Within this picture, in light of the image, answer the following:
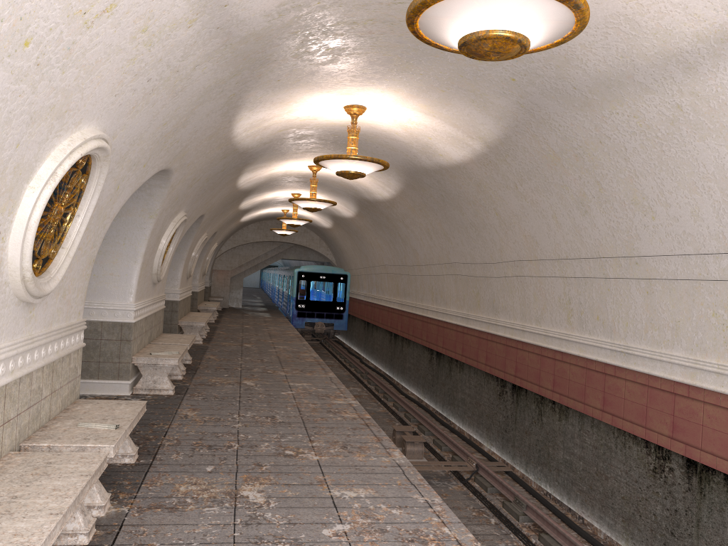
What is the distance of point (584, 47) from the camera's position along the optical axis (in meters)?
5.08

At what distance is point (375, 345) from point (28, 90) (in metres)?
17.7

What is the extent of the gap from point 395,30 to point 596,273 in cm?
370

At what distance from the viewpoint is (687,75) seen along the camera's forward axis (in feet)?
15.2

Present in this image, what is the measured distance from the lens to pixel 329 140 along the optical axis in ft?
34.3

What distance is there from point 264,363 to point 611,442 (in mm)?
6794

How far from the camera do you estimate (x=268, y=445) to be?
644 cm

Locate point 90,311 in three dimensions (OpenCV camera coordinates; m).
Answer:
(-3.62, 0.50, 8.34)

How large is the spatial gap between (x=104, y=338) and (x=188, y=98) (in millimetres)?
4236

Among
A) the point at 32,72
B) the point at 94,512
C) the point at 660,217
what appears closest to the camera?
the point at 32,72

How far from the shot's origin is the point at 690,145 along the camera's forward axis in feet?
16.8

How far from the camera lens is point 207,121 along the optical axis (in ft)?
21.7

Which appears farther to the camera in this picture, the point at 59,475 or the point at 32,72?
the point at 59,475

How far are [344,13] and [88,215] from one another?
8.49 feet

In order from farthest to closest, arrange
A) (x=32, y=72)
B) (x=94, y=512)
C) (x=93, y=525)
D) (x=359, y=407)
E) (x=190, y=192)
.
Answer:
(x=190, y=192) > (x=359, y=407) > (x=94, y=512) > (x=93, y=525) > (x=32, y=72)

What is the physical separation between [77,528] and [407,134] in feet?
22.2

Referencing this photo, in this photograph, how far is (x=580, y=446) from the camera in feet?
25.9

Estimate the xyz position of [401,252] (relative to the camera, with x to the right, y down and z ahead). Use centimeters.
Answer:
(95, -51, 1596)

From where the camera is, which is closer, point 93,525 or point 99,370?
point 93,525

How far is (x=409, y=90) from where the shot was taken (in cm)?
735

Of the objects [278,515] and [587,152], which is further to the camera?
[587,152]

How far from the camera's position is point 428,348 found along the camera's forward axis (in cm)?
1452

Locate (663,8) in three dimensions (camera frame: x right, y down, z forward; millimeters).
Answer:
(2005, -1772, 4219)
